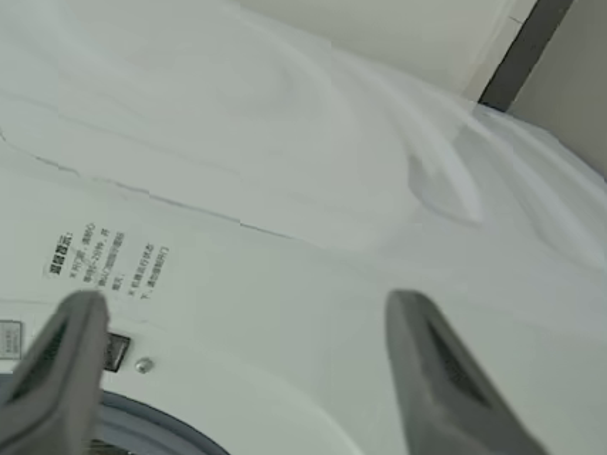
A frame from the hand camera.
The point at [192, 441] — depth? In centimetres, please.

about 40.0 cm

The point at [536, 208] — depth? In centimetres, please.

about 56.3 cm

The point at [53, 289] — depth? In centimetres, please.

about 30.9 cm

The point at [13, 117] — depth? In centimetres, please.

about 30.5 cm

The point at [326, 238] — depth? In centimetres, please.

about 33.7 cm

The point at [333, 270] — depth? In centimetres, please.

about 33.0 cm

